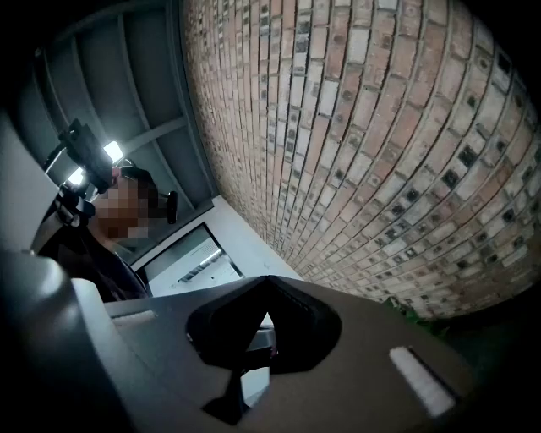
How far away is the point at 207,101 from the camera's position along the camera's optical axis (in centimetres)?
77.6

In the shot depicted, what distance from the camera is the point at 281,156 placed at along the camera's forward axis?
604 mm

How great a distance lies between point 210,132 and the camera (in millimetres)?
1053

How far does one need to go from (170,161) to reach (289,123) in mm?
1595

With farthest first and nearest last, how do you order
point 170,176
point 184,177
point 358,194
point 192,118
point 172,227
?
point 172,227, point 184,177, point 170,176, point 192,118, point 358,194

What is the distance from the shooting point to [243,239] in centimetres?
181.0

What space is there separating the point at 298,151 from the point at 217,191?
193.3cm

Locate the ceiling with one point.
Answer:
(128, 102)

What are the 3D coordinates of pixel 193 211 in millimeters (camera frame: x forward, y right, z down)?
(2063, -1326, -34)

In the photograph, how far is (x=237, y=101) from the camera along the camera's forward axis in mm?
580

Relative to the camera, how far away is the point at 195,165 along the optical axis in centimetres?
160.1

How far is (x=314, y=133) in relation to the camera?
16.18 inches

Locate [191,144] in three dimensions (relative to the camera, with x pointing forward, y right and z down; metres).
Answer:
(1.362, -0.989, -0.881)

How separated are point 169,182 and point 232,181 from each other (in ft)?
3.259

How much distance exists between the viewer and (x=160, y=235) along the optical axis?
176.6 cm

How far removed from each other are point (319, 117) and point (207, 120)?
109.7 cm

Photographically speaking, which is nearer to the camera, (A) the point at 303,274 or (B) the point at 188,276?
(A) the point at 303,274

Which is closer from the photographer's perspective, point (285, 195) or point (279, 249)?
point (285, 195)
